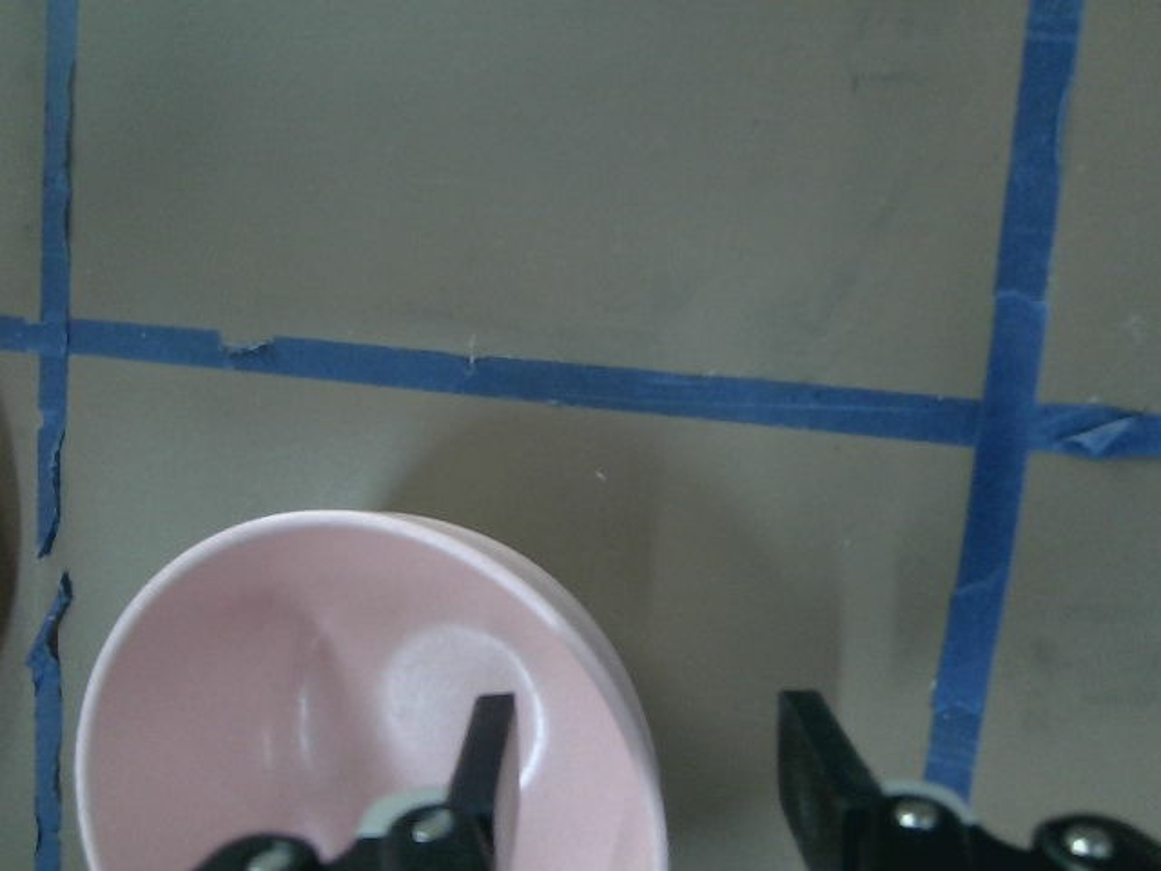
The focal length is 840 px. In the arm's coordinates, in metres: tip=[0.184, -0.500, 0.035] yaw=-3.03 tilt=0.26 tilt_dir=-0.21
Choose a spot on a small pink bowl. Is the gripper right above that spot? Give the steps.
Small pink bowl: pixel (292, 679)
Spot straight below the gripper: (647, 741)
Offset right in the image: about -0.094 m
Offset up in the image: about -0.002 m
Image right, in the arm's axes = (cos(yaw), sin(yaw)) = (cos(-3.03), sin(-3.03)) = (-0.994, -0.111)
Image up, in the arm's axes = (-sin(yaw), cos(yaw)) = (0.111, -0.994)
Move = offset right * image right + offset up * image up = -0.094 * (-0.994, -0.111) + (-0.002) * (0.111, -0.994) = (0.093, 0.012) m
Goal = tip + move = (0.184, -0.500) + (0.093, 0.012) = (0.277, -0.488) m
Length of the move = sqrt(0.093^2 + 0.012^2) = 0.094 m
Lined up (within 0.02 m)? 0.094 >= 0.02, so no
